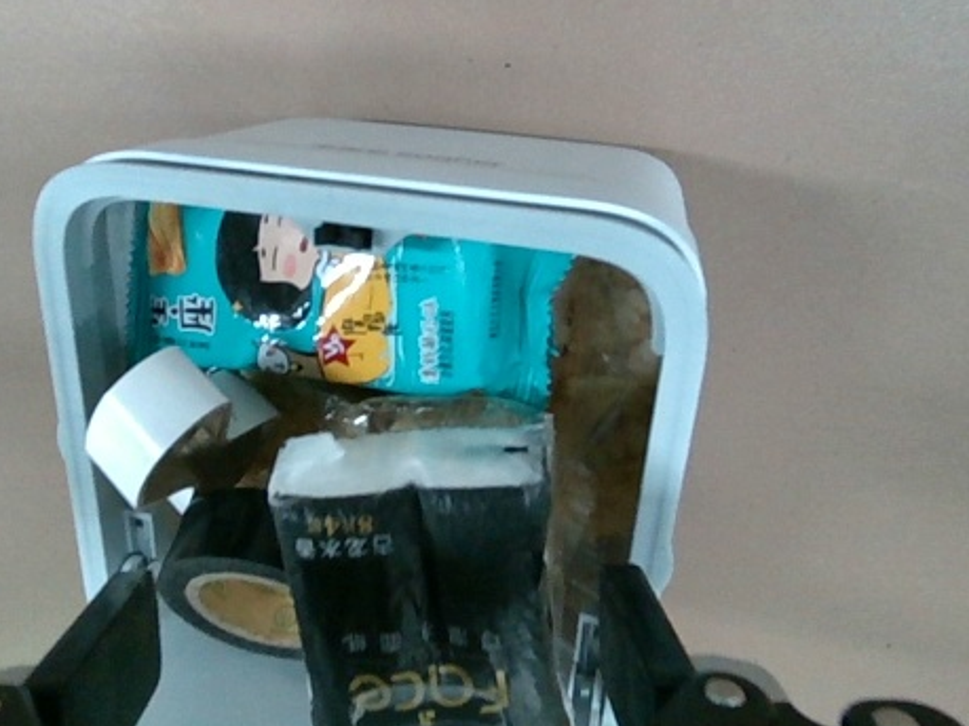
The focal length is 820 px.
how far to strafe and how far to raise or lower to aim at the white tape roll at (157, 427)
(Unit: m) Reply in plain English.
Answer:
The alignment correction needed for the white tape roll at (157, 427) in the gripper's frame is 0.050 metres left and 0.027 metres up.
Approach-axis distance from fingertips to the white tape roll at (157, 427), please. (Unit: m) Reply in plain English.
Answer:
Along the gripper's pointing direction, the white tape roll at (157, 427) lies ahead of the fingertips by 0.022 metres.
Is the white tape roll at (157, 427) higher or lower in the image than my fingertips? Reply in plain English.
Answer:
In the image, the white tape roll at (157, 427) appears higher than the fingertips.
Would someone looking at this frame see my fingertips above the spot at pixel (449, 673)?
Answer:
Yes.
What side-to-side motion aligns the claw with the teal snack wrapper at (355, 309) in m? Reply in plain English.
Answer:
Laterally, the teal snack wrapper at (355, 309) lies away from the gripper tips by 0.007 metres left.
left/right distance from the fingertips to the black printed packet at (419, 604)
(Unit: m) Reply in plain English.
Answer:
The left/right displacement of the black printed packet at (419, 604) relative to the tool tip is 0.008 metres right.
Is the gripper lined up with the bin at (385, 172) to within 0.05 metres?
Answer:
No
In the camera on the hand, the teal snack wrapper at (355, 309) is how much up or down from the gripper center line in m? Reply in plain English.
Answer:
To line the gripper up with the teal snack wrapper at (355, 309) in its own frame, it must move 0.052 metres up.
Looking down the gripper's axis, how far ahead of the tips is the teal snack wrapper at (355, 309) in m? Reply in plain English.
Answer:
Ignoring sideways offset, the teal snack wrapper at (355, 309) is ahead of the fingertips along the gripper's axis by 0.035 metres.
